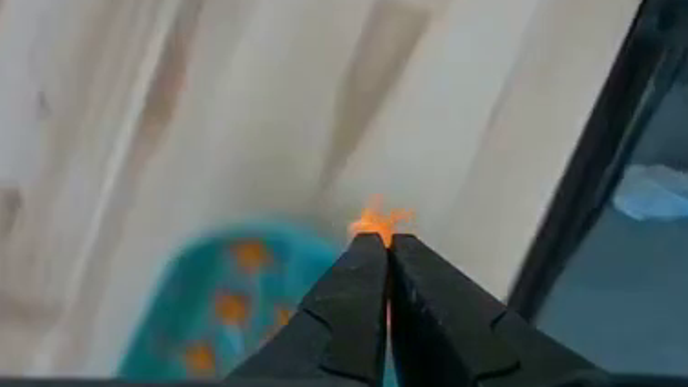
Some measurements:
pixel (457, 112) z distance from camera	0.323 meters.
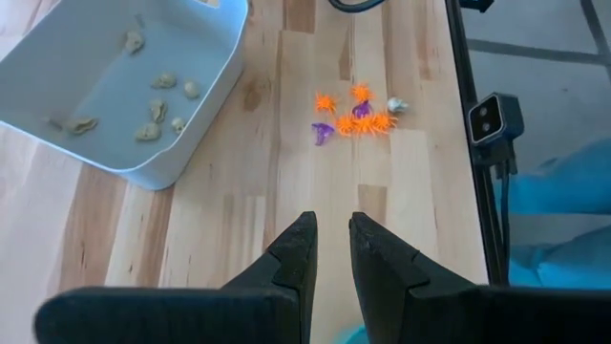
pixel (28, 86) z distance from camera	0.252 meters.
